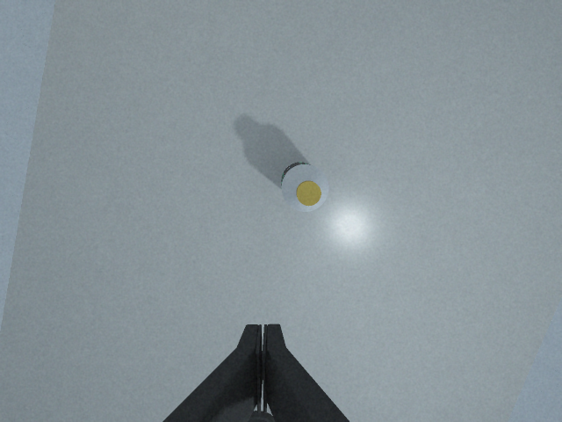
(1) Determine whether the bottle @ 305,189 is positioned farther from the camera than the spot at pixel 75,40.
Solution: no
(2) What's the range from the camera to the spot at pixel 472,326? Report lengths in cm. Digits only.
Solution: 68.2
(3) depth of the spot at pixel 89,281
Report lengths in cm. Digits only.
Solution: 66.5
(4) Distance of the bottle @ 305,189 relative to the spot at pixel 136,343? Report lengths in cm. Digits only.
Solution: 49.1
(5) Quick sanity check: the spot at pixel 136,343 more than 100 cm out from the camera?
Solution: no
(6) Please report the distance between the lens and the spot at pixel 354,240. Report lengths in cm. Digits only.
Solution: 65.3
